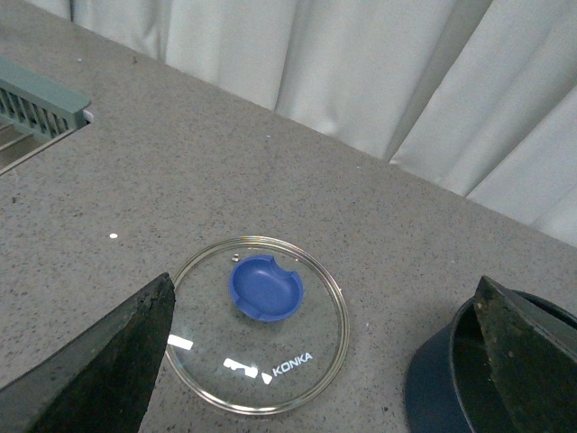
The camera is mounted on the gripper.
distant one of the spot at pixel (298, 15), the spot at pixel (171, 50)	spot at pixel (171, 50)
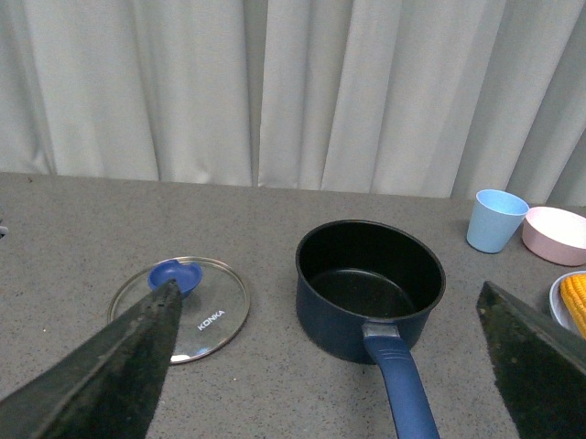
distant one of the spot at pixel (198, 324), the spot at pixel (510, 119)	spot at pixel (510, 119)
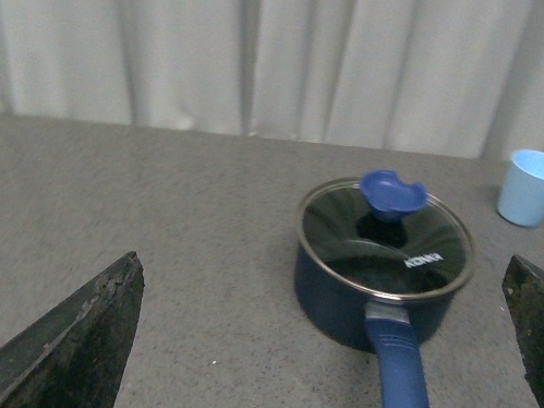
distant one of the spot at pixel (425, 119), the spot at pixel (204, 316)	spot at pixel (425, 119)
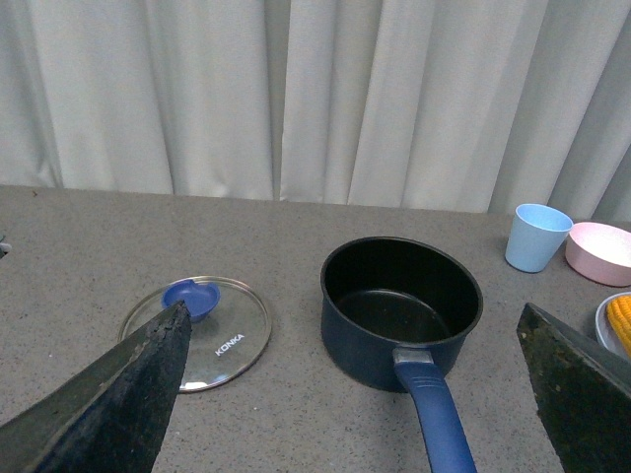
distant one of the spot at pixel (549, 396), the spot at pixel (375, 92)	spot at pixel (375, 92)
